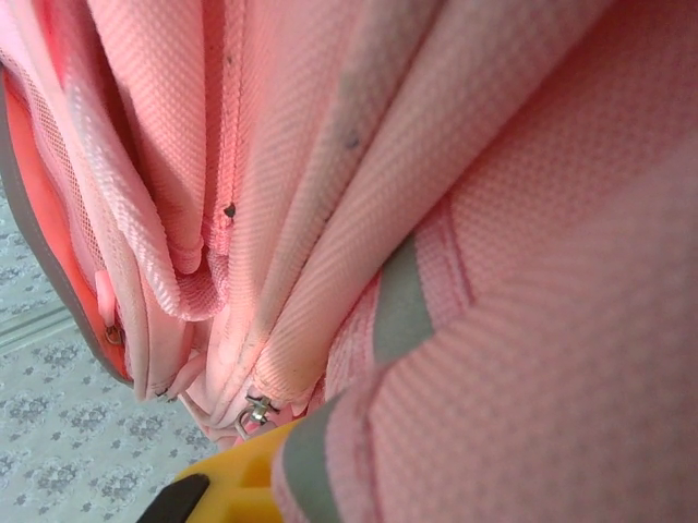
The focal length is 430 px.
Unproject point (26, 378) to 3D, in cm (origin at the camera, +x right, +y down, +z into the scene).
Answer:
(-51.2, 18.4, 66.6)

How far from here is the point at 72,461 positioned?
2.078 ft

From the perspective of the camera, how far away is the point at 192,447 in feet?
2.243

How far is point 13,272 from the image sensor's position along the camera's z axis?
1.937ft

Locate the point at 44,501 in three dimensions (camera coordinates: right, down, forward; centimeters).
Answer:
(-43.8, 34.3, 60.4)

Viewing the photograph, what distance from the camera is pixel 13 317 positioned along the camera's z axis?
0.670 m

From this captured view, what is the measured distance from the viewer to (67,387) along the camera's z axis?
67.5 cm

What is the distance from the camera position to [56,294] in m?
0.691

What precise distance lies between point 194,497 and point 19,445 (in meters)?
0.775

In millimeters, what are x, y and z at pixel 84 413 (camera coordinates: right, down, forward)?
(-420, 239, 665)

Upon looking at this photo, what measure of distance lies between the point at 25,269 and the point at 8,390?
0.207m

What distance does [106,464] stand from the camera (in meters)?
0.642

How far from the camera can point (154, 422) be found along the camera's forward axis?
686 millimetres

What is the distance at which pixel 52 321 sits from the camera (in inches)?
27.59
